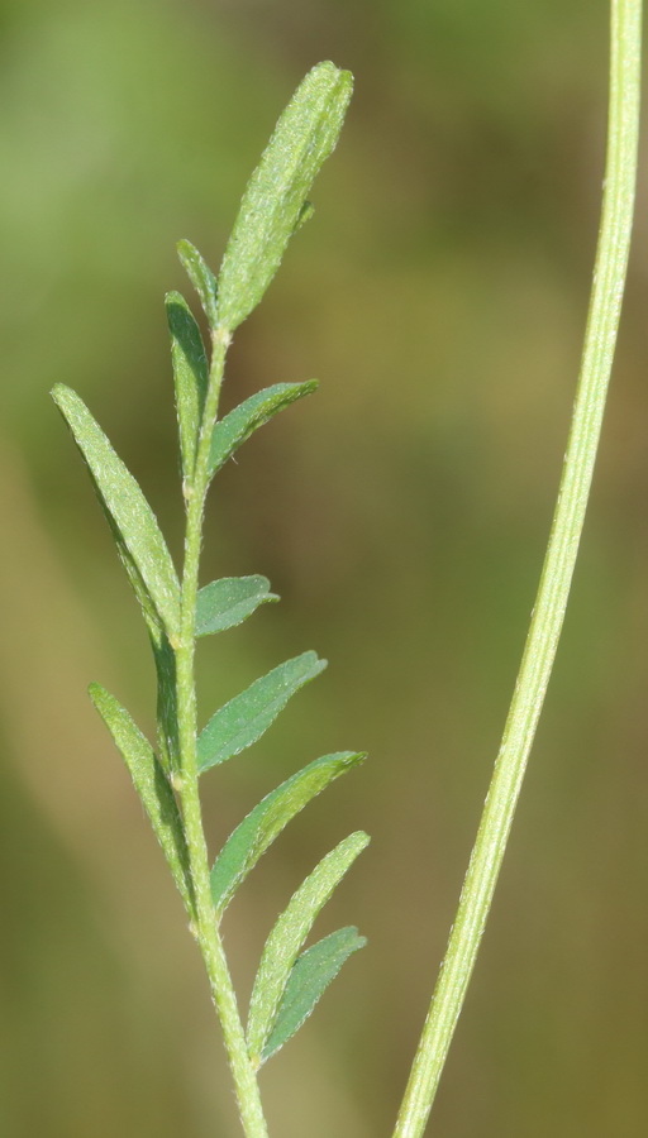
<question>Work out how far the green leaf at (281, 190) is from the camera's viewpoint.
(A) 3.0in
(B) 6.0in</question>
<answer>A</answer>
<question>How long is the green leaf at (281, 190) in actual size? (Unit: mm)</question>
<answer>11mm.</answer>
